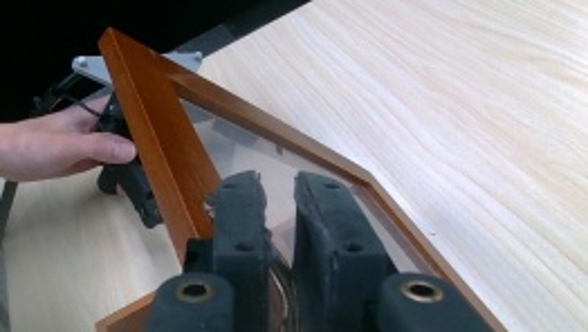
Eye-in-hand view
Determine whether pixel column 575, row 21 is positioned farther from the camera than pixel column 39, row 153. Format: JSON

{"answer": true}

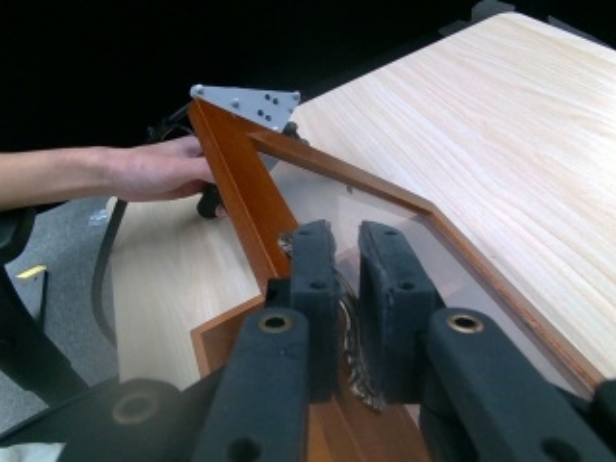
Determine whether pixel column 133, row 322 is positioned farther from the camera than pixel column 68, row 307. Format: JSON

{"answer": false}

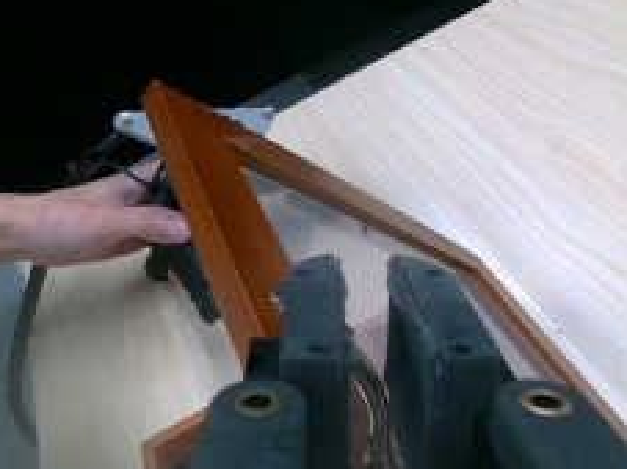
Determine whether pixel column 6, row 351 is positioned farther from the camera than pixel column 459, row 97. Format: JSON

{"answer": true}

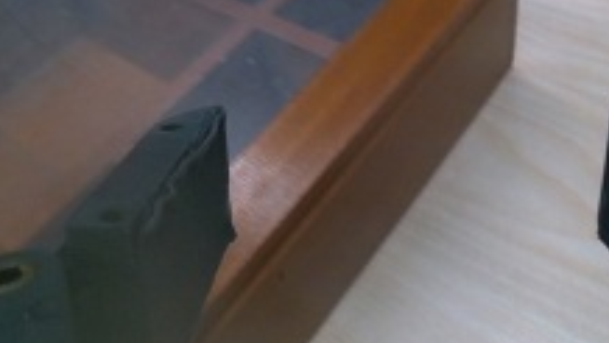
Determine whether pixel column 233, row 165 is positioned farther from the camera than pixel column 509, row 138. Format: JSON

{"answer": false}

